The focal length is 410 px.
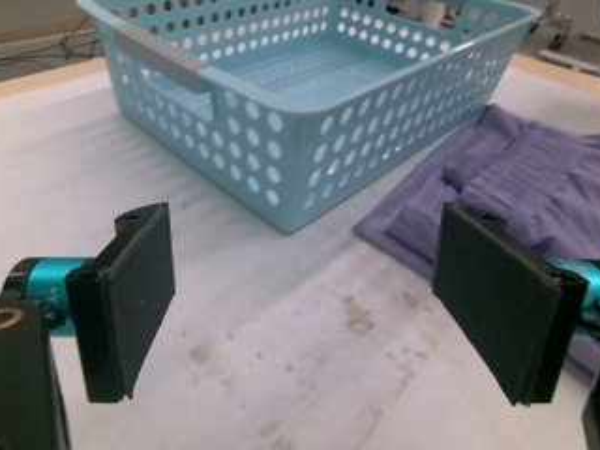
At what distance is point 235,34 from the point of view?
368mm

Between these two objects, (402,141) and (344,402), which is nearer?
(344,402)

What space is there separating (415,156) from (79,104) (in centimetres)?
27.2

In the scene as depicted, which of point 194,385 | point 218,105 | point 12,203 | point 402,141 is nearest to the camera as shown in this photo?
point 194,385

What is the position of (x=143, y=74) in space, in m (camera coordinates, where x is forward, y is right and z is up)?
(0.253, -0.100, 0.097)

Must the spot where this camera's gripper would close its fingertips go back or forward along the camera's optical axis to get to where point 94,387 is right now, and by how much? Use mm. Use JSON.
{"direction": "back", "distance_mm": 41}

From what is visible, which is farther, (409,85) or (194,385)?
(409,85)

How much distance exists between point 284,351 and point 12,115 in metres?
0.28

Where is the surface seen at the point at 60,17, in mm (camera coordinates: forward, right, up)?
(1570, -970, 843)

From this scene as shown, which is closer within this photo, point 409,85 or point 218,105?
point 218,105

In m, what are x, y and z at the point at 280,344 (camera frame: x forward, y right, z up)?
(0.183, -0.009, -0.054)

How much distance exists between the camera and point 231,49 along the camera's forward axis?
0.37 metres

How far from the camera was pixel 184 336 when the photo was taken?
0.18 meters

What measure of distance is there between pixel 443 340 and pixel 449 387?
0.076ft

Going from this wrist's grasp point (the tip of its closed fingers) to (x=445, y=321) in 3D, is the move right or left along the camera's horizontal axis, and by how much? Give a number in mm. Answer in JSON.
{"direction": "right", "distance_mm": 70}

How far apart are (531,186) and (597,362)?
0.354 ft

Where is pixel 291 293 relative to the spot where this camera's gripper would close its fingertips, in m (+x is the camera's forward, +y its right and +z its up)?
(0.091, -0.005, -0.027)

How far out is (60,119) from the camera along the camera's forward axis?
0.30 meters

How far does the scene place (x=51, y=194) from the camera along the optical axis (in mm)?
236

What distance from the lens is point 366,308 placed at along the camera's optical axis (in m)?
0.20

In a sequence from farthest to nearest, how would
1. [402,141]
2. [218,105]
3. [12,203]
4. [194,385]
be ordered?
[402,141] → [12,203] → [218,105] → [194,385]

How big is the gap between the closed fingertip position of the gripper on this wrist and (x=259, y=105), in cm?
8.7

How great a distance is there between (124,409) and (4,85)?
335mm

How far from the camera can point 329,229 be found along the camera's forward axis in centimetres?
24.2

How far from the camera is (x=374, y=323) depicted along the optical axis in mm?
198

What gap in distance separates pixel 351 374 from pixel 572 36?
11.701 feet

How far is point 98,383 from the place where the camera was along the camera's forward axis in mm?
73
